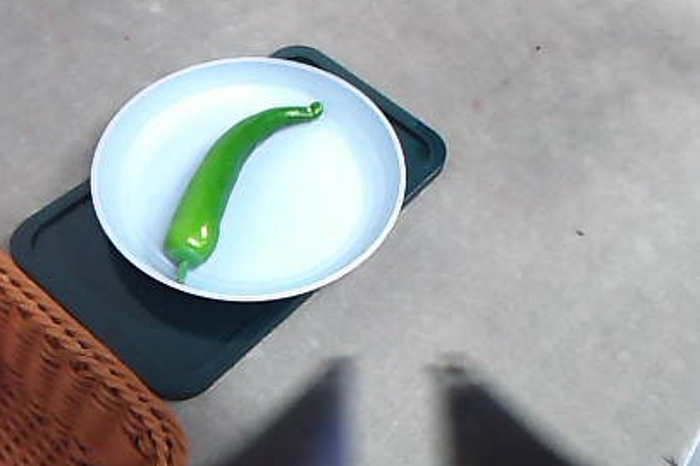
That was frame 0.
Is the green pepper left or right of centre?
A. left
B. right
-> A.
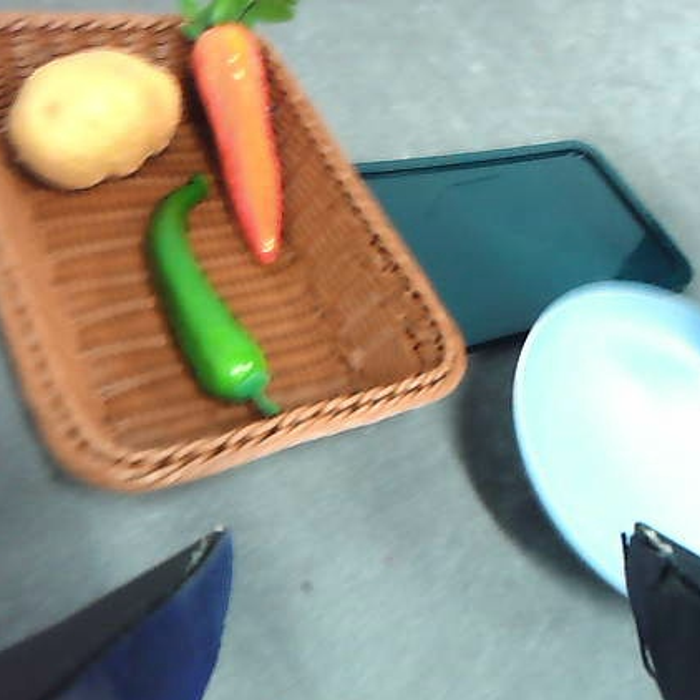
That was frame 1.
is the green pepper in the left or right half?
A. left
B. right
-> A.
